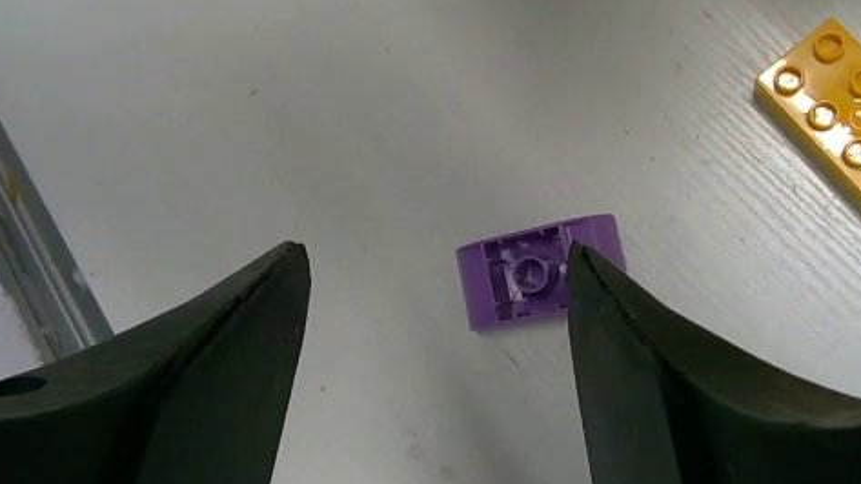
If the photo were rotated 180 degrees, would the purple lego at x=512, y=275 be to the left or right of the yellow lego at x=836, y=99? Answer: right
If the gripper were directly over the purple lego at x=512, y=275 but should be over the yellow lego at x=836, y=99, which way should it shift to correct the error, right or left? Answer: right
